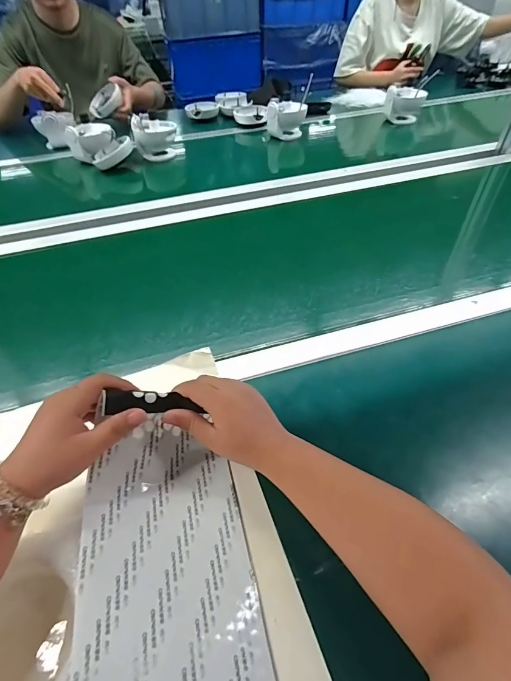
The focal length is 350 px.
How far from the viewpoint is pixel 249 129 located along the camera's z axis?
1.164m

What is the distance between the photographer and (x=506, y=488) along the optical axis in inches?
13.90

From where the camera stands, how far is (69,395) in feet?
0.945

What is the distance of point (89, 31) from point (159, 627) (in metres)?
1.730

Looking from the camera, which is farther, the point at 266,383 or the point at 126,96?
the point at 126,96

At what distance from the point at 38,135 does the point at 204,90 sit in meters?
1.451

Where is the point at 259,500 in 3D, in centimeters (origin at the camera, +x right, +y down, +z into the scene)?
(0.4, 15.6, 34.2)

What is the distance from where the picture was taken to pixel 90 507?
30.1cm

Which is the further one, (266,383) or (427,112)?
(427,112)

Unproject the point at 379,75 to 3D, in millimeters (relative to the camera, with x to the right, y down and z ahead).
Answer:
(494, -1054, 1396)

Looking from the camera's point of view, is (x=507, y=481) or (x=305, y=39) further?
(x=305, y=39)

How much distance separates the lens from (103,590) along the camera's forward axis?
262 millimetres

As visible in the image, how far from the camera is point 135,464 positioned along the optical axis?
33.3cm

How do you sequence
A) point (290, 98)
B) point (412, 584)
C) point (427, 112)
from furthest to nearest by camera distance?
point (427, 112)
point (290, 98)
point (412, 584)

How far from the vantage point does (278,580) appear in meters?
0.297

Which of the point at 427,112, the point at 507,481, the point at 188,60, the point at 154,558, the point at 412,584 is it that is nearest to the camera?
the point at 412,584

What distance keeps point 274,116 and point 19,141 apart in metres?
0.944

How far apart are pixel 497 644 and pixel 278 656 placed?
150 millimetres

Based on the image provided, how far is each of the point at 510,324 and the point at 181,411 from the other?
0.463m

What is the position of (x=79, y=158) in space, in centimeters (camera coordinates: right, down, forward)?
(-48.1, -49.9, 96.4)

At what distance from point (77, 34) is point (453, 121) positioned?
1.590 meters

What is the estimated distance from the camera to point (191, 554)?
0.299m

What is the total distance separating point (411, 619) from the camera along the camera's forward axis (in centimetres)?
24.8
